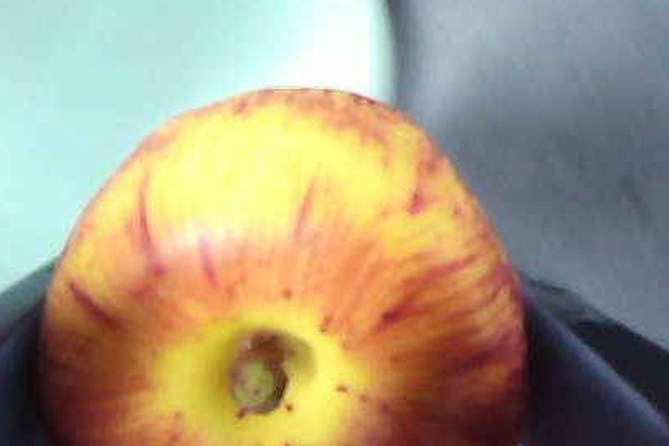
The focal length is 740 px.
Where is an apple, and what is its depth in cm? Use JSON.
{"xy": [286, 279], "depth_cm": 8.8}
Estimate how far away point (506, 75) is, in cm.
25.2
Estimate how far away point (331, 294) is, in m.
0.088
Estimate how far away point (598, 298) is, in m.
0.236
